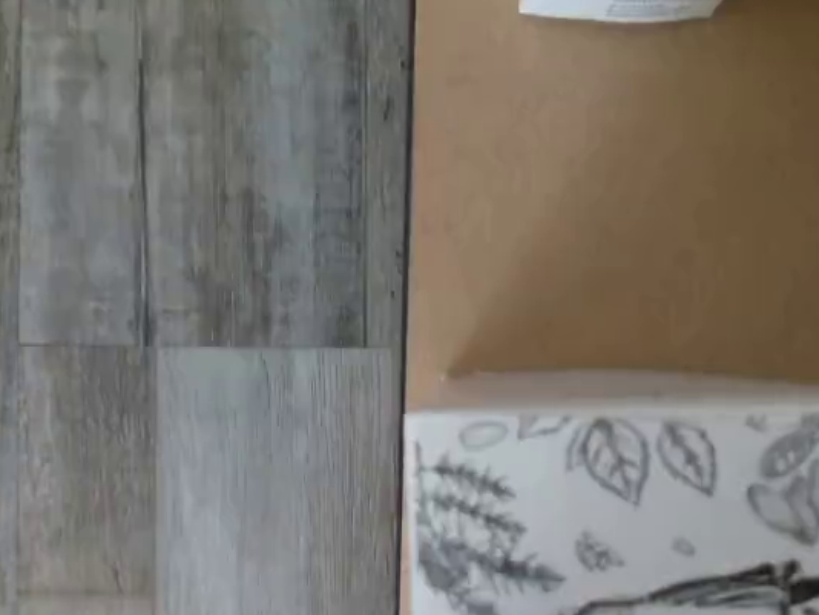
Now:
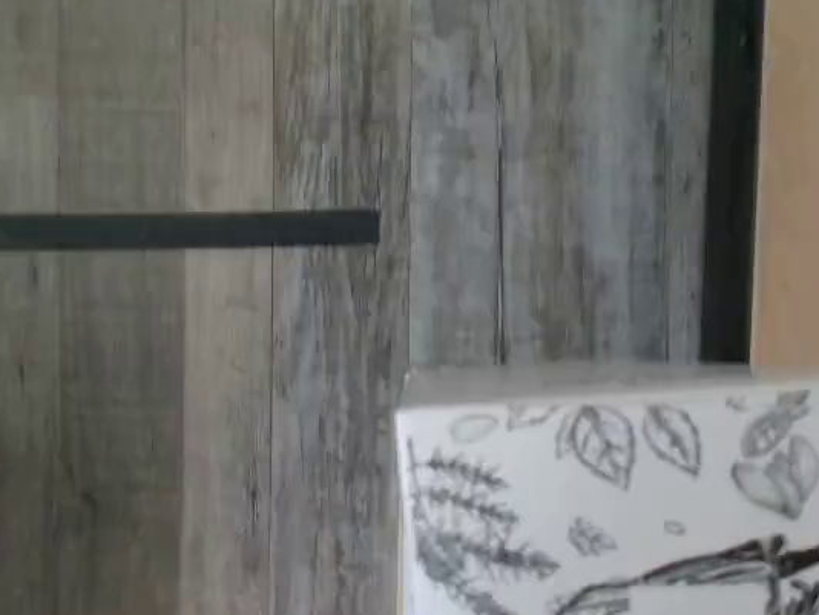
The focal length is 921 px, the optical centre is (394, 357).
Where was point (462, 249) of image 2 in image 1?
[91, 192]
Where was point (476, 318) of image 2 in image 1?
[111, 284]
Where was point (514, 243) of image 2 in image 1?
[161, 184]
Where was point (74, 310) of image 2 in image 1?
out of view
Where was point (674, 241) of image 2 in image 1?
[372, 182]
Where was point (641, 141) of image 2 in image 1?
[327, 50]
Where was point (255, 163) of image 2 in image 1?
out of view
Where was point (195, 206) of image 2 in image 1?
out of view
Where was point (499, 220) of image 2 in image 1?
[140, 153]
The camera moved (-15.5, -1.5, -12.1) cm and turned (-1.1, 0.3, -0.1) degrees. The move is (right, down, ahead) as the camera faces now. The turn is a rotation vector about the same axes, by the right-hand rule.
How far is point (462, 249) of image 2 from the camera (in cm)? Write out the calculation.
In image 1: (91, 192)
Lens distortion: small
With the camera's turn undone = (91, 192) rotated by (1.1, -0.3, 0.1) degrees = (85, 173)
Shift in x = 85 - 462 = -377 px
Pixels from centre = 85 - 394 = -309 px
Depth = (focal length * move right - pixels from centre * move ahead) / shift = (921 * (-15.5) - (-309) * (-12.1)) / (-377) = (-14275.5 - 3738.9) / (-377) = -18014.4 / (-377) = 47.8 cm
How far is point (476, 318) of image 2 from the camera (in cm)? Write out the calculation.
In image 1: (111, 284)
Lens distortion: small
With the camera's turn undone = (111, 284) rotated by (1.1, -0.3, 0.1) degrees = (105, 266)
Shift in x = 105 - 476 = -371 px
Pixels from centre = 105 - 394 = -289 px
Depth = (focal length * move right - pixels from centre * move ahead) / shift = (921 * (-15.5) - (-289) * (-12.1)) / (-371) = (-14275.5 - 3496.9) / (-371) = -17772.4 / (-371) = 47.9 cm
